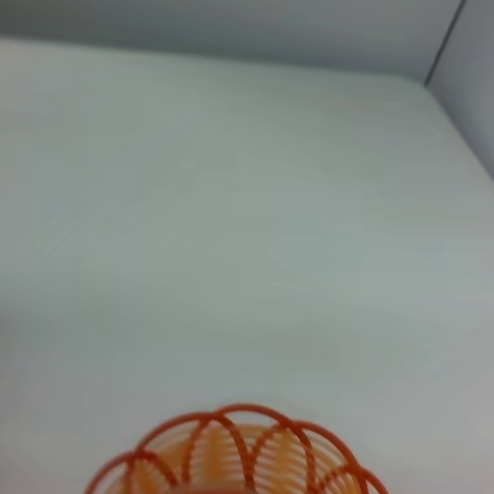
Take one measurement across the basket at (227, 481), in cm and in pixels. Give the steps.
Physical span ~ 13.5 cm
Edge pixels: (91, 481), (379, 481)
Apparent span = 379 - 91 = 288 px
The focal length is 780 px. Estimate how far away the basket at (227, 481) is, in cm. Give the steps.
Depth = focal length * physical span / apparent span = 780 * 13.5 / 288 = 36.6 cm
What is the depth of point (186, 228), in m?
0.493
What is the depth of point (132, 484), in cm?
33.4
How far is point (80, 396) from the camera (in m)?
0.384
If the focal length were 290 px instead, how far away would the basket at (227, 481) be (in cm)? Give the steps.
Depth = focal length * physical span / apparent span = 290 * 13.5 / 288 = 13.6 cm
